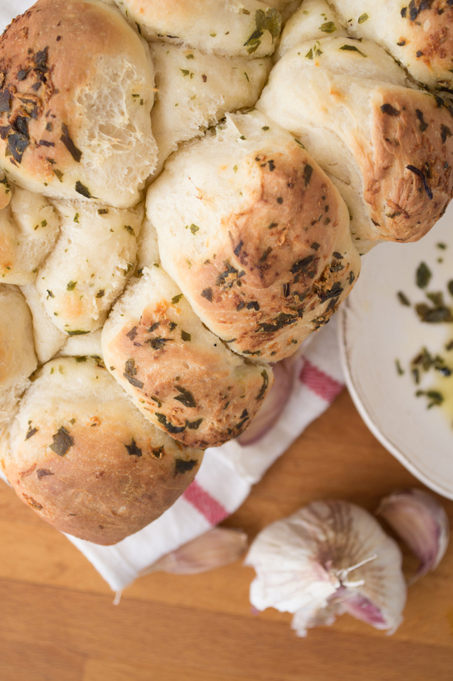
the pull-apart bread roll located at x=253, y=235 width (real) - 6 cm
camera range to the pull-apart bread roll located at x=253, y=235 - 21 cm
